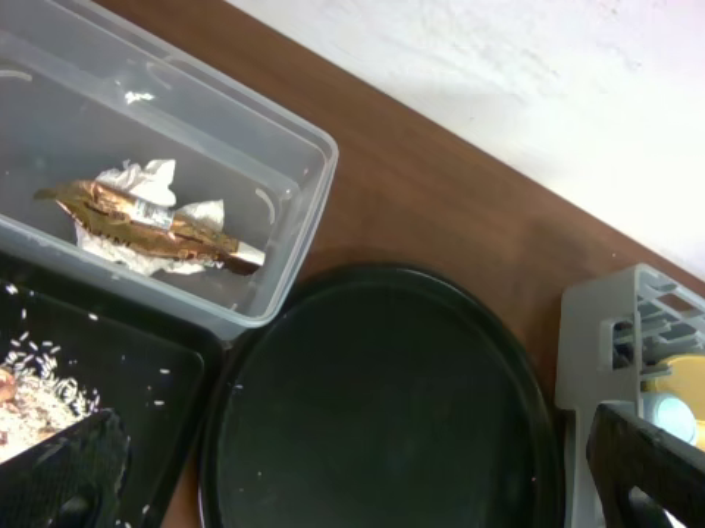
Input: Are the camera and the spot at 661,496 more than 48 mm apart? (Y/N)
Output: Y
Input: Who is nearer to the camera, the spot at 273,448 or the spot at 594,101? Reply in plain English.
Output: Between the spot at 273,448 and the spot at 594,101, the one more in the foreground is the spot at 273,448.
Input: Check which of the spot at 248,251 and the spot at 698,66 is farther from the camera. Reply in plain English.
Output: Of the pair the spot at 248,251 and the spot at 698,66, the one farther out is the spot at 698,66.
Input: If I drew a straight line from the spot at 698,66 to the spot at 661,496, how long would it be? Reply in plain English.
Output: The estimated distance from the spot at 661,496 to the spot at 698,66 is 565 mm.
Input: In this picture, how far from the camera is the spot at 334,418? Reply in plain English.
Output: The camera depth at the spot at 334,418 is 434 mm.
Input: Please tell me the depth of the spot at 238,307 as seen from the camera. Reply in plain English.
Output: The spot at 238,307 lies at roughly 424 mm from the camera.
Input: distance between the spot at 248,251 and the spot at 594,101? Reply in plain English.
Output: The estimated distance from the spot at 594,101 to the spot at 248,251 is 434 mm.
